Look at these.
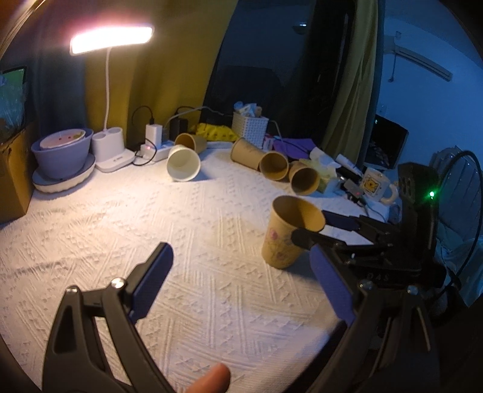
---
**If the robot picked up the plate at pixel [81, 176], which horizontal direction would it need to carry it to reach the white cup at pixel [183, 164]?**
right

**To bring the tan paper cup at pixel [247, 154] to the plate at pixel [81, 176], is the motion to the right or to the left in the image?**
left

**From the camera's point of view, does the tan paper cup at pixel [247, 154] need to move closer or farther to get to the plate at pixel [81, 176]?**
closer

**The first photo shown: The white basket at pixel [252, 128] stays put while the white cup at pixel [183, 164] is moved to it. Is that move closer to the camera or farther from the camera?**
farther

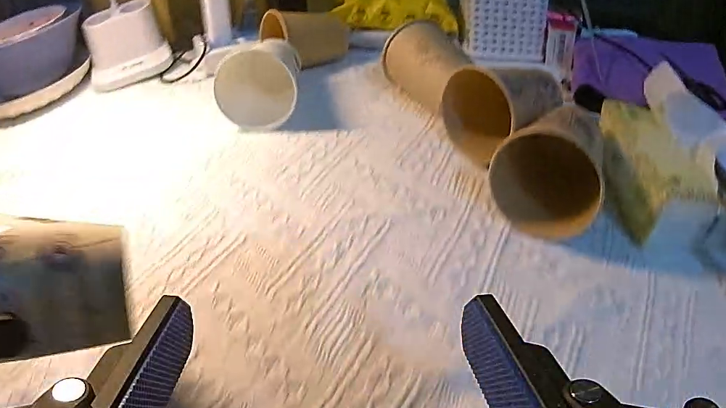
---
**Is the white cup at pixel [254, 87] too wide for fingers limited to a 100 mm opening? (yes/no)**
no

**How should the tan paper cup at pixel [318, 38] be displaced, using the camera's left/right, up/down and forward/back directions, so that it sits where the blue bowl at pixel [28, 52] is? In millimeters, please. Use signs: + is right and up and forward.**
-319, -4, -46

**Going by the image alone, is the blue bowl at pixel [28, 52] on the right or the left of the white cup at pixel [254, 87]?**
left

